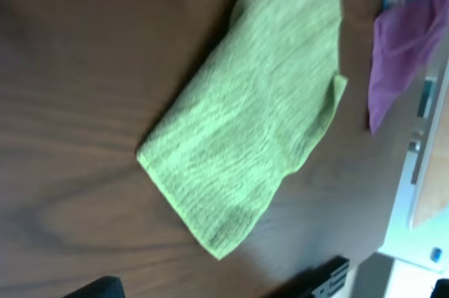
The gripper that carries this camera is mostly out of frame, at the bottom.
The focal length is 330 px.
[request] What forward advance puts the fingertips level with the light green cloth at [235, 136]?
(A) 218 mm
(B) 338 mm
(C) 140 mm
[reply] (A)
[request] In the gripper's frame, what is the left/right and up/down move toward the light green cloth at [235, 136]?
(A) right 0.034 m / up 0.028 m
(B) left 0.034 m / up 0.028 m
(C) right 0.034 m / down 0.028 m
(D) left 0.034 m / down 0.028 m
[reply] (D)
